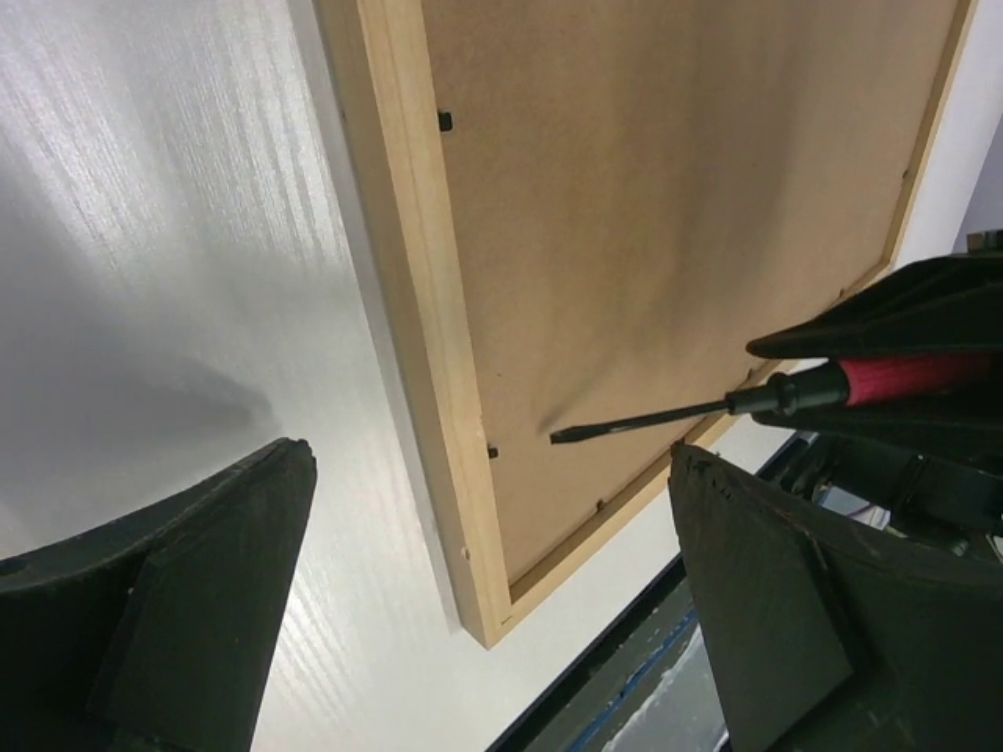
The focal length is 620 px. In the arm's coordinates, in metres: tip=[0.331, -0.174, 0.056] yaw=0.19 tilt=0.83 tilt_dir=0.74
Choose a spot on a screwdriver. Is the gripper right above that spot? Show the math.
Screwdriver: pixel (851, 383)
Going straight down, the gripper lands at: (395, 396)
Error right in the picture ≈ 0.138 m
Error up in the picture ≈ -0.015 m (measured parallel to the ground, though from here the point appears above the landing spot)
Picture right, in the arm's axes = (cos(yaw), sin(yaw)) = (cos(0.19), sin(0.19)) = (0.982, 0.189)
Picture up, in the arm's axes = (-sin(yaw), cos(yaw)) = (-0.189, 0.982)
Move = error right × picture right + error up × picture up = 0.138 × (0.982, 0.189) + (-0.015) × (-0.189, 0.982) = (0.138, 0.011) m
Target = tip + move = (0.331, -0.174) + (0.138, 0.011) = (0.469, -0.163) m
Length of the move = √(0.138² + 0.011²) = 0.138 m
Lined up (within 0.02 m)? 0.138 ≥ 0.02, so no
